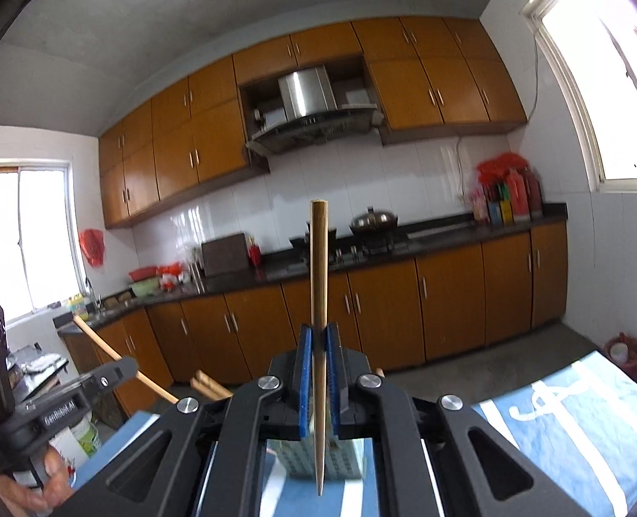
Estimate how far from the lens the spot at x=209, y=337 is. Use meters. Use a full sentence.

The spot at x=209, y=337 appears at a camera distance of 1.595 m.

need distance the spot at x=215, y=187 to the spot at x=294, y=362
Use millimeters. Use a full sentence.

In the real scene, the spot at x=215, y=187 and the spot at x=294, y=362 are separated by 2035 mm, point to point.

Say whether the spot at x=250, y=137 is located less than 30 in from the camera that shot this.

no

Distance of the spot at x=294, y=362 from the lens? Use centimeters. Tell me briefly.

The spot at x=294, y=362 is at a depth of 9.3 cm.

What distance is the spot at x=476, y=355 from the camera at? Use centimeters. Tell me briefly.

The spot at x=476, y=355 sits 137.3 cm from the camera.

